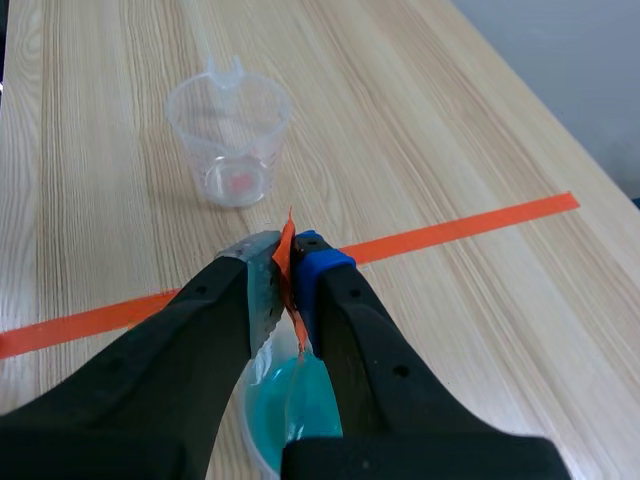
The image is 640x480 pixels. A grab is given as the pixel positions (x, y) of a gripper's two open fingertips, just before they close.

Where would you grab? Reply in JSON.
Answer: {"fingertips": [[154, 129], [204, 129]]}

